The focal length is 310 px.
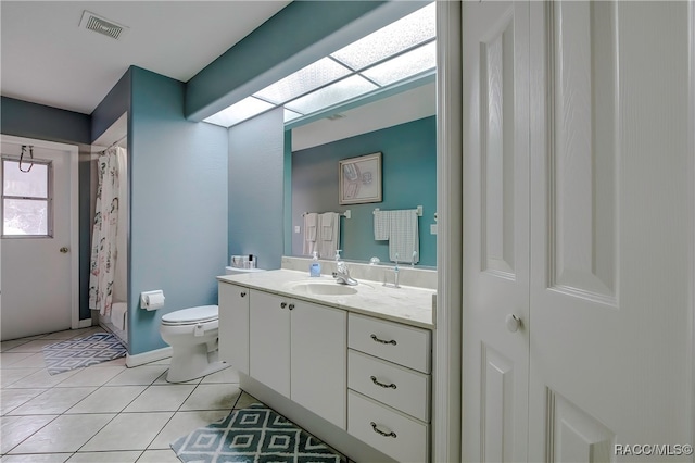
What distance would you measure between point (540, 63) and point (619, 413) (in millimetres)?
693

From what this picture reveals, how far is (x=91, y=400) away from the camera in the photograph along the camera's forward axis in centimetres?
203

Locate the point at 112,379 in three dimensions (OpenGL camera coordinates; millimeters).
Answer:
(-1773, -1118, -2316)

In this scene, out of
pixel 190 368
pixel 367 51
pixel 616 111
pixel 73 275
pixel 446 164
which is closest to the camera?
pixel 616 111

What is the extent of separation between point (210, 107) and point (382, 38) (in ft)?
5.18

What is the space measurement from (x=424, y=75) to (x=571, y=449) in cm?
177

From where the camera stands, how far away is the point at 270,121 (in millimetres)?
2645

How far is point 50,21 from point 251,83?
128 centimetres

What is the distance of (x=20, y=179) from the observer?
10.5 feet

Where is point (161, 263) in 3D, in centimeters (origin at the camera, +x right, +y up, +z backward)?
(-161, -28, -265)

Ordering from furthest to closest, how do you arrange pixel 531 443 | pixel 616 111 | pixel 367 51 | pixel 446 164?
pixel 367 51 > pixel 446 164 > pixel 531 443 > pixel 616 111

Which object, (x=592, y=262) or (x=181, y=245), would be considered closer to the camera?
(x=592, y=262)

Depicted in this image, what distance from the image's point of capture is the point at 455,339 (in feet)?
3.33

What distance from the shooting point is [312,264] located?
7.32ft

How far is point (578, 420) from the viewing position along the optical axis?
24.1 inches

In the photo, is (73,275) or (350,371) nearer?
(350,371)

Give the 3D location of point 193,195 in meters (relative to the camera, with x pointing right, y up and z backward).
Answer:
(-1.44, 0.34, -2.87)

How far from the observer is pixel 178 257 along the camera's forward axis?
2768 millimetres

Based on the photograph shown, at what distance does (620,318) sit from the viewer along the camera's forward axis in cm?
51

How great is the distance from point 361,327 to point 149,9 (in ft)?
7.28

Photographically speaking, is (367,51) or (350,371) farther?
(367,51)

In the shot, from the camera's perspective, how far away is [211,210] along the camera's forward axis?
300cm

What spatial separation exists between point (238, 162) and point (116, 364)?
2.04m
